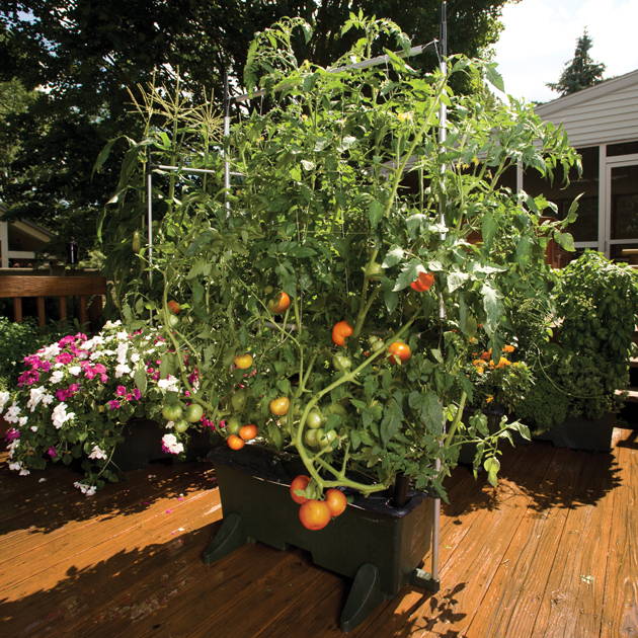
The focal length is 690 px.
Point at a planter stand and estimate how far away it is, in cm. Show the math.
Position in the image: (334, 547)
Edge pixels: (219, 484), (437, 581)
Size in the image = √((437 − 219)² + (581 − 484)²) = 239 px
Physical size ≈ 75.0 cm
Depth = focal length × physical size / size in the image = 690 × 75.0 / 239 = 216.5 cm
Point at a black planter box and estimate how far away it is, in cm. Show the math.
Position in the image: (152, 446)
Edge pixels: (115, 449), (210, 443)
Size in the image = √((210 − 115)² + (449 − 443)²) = 95 px
Physical size ≈ 41.6 cm
Depth = focal length × physical size / size in the image = 690 × 41.6 / 95 = 302.1 cm
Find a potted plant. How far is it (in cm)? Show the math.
Position in the image: (350, 295)
Edge pixels: (345, 624), (391, 26)
Size in the image = √((391 − 345)² + (624 − 26)²) = 600 px
Physical size ≈ 165.6 cm
Depth = focal length × physical size / size in the image = 690 × 165.6 / 600 = 190.4 cm
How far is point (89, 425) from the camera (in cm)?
282.8
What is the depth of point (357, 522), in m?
2.077
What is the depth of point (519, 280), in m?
1.861
